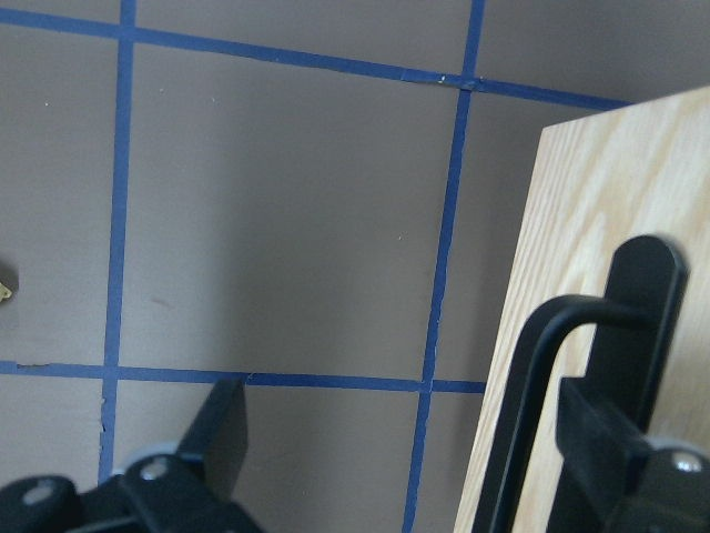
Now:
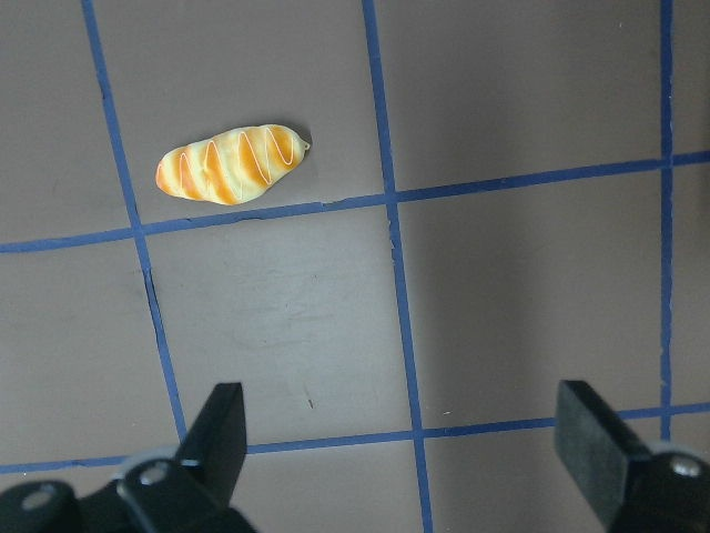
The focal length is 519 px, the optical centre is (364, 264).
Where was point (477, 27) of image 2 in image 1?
[246, 205]
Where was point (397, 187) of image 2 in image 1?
[121, 361]
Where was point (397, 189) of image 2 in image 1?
[120, 364]
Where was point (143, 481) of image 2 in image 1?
on the gripper
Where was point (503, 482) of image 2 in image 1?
out of view
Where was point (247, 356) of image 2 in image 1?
out of view
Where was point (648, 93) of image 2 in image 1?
[417, 313]
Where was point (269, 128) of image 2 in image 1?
out of view
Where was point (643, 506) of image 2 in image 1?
on the gripper
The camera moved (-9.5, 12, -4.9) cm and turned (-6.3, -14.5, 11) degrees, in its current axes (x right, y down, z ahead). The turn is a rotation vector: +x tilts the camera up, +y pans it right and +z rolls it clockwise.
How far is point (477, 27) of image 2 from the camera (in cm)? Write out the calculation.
Match in image 1: (246, 205)
Lens distortion: small
With the camera's turn undone = (246, 205) rotated by (6.3, 14.5, -11) degrees = (363, 160)
Parallax in y = 160 − 27 = 133 px
Pixels from centre = 160 − 264 = -104 px
Depth = (focal length × move down − pixels from centre × move ahead) ÷ parallax = (519 × 12 − (-104) × (-4.9)) ÷ 133 = (6228 − 509.6) ÷ 133 = 5718.4 ÷ 133 = 43.0 cm
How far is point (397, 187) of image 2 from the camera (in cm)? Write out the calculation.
Match in image 1: (121, 361)
Lens distortion: small
With the camera's turn undone = (121, 361) rotated by (6.3, 14.5, -11) degrees = (284, 326)
Parallax in y = 326 − 187 = 139 px
Pixels from centre = 326 − 264 = 62 px
Depth = (focal length × move down − pixels from centre × move ahead) ÷ parallax = (519 × 12 − 62 × (-4.9)) ÷ 139 = (6228 − (-303.8)) ÷ 139 = 6531.8 ÷ 139 = 47.0 cm
